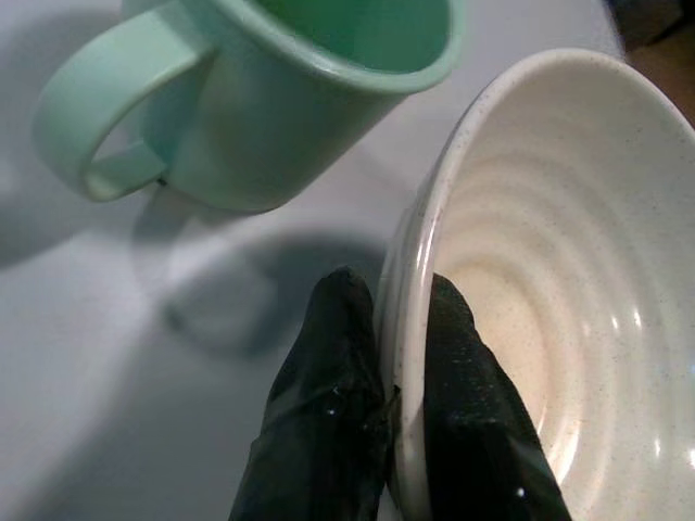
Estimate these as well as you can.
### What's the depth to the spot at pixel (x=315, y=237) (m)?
0.175 metres

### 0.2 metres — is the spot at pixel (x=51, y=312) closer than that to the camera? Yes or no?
yes

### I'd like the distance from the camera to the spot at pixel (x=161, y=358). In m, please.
0.135 metres

